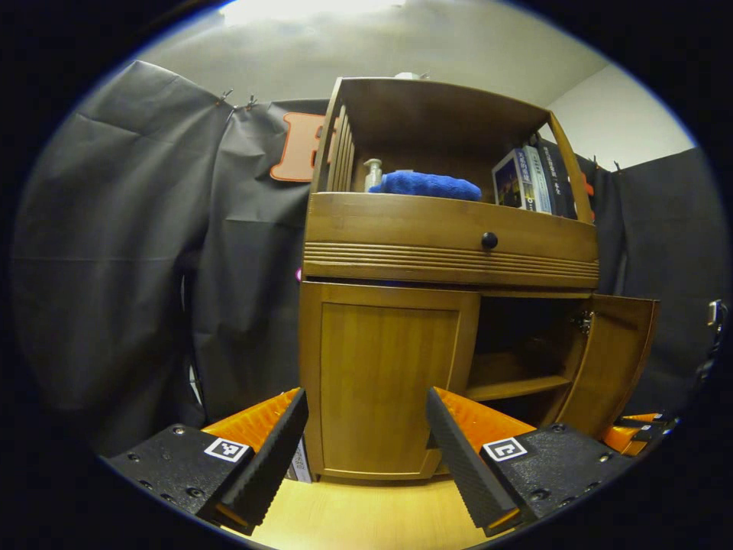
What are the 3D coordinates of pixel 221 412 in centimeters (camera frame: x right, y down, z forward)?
(-47.5, 50.7, 57.1)

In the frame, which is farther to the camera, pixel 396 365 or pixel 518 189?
pixel 518 189

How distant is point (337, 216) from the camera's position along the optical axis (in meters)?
0.353

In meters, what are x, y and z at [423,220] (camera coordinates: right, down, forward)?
(0.083, -0.090, 0.341)

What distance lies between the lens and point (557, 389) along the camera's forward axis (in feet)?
1.189

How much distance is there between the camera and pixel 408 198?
0.345 metres

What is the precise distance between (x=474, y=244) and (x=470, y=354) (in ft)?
0.626

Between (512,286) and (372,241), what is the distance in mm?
234

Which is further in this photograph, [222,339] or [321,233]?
[222,339]

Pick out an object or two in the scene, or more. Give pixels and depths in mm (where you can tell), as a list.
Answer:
- blue folded towel [426,185]: 367 mm
- pale wooden table [369,519]

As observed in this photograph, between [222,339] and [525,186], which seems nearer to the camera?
[525,186]

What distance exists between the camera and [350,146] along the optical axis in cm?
64.8

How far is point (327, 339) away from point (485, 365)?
0.388 meters

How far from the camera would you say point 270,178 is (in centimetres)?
69.5

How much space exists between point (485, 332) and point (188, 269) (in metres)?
0.833

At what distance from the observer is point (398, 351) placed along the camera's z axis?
34.7 centimetres

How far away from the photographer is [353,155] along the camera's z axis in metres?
0.715

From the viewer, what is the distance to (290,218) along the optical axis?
0.698 metres
